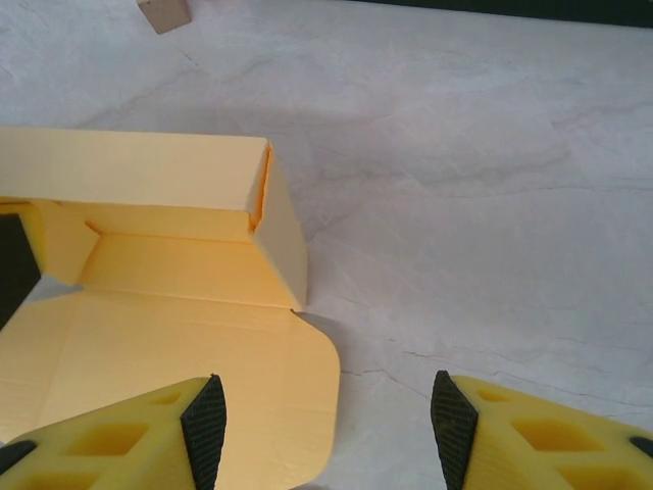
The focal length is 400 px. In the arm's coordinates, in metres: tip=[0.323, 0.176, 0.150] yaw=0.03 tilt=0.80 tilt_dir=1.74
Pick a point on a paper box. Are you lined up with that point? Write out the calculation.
Paper box: pixel (205, 348)
Spot straight below the gripper: (363, 389)
Gap right in the picture ≈ -0.092 m
Gap up in the picture ≈ 0.023 m
Picture right, in the arm's axes = (cos(yaw), sin(yaw)) = (cos(0.03), sin(0.03)) = (1.000, 0.030)
Picture up, in the arm's axes = (-sin(yaw), cos(yaw)) = (-0.030, 1.000)
Move = gap right × picture right + gap up × picture up = -0.092 × (1.000, 0.030) + 0.023 × (-0.030, 1.000) = (-0.093, 0.020) m
Target = tip + move = (0.323, 0.176) + (-0.093, 0.020) = (0.230, 0.196) m
Distance to move = √((-0.093)² + 0.020²) = 0.095 m
Lined up (within 0.02 m)? 0.095 ≥ 0.02, so no
